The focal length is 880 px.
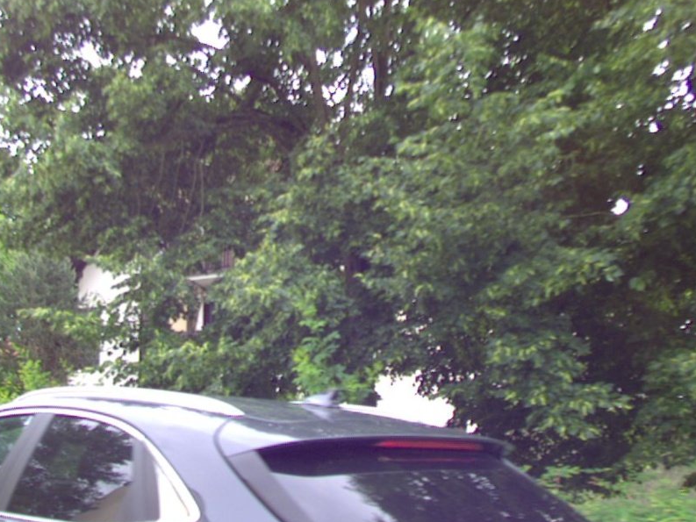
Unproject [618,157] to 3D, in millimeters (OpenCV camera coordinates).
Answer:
(1972, -717, 6786)

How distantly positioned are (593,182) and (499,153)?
1.66m

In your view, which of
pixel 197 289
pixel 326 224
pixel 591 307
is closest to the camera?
pixel 326 224

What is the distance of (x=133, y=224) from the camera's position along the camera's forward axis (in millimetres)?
8406

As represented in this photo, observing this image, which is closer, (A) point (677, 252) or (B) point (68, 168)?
(A) point (677, 252)

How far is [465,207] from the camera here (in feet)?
23.2

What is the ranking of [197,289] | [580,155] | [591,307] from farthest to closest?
1. [591,307]
2. [197,289]
3. [580,155]

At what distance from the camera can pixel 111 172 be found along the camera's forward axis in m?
7.88

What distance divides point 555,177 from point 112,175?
12.6ft

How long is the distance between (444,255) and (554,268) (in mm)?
1506

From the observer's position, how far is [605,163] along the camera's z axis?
7114 mm

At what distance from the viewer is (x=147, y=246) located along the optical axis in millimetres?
8297

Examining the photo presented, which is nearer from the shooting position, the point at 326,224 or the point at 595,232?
the point at 595,232

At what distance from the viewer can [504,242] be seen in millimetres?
6370

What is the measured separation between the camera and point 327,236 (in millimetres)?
7506

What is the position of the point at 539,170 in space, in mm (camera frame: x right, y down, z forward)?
(1445, -648, 6969)

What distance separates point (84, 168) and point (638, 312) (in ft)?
17.8

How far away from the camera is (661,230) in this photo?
6.29 metres

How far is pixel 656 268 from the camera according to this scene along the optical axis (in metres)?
6.55

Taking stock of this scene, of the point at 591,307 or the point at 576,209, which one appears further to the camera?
the point at 591,307

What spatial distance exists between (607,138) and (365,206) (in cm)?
197

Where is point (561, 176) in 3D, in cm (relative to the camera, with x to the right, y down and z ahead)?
(158, -59, 684)

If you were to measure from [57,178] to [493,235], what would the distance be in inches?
150
